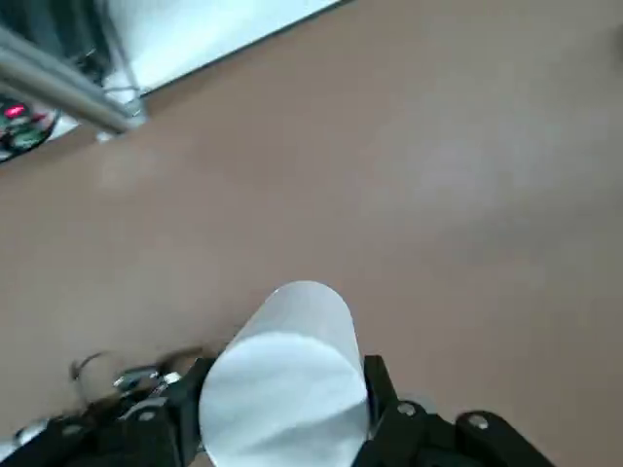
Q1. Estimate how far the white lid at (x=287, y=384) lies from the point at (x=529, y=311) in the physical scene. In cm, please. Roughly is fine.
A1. 47

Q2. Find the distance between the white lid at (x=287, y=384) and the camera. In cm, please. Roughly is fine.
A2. 12

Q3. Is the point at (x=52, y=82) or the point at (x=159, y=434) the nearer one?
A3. point at (x=159, y=434)

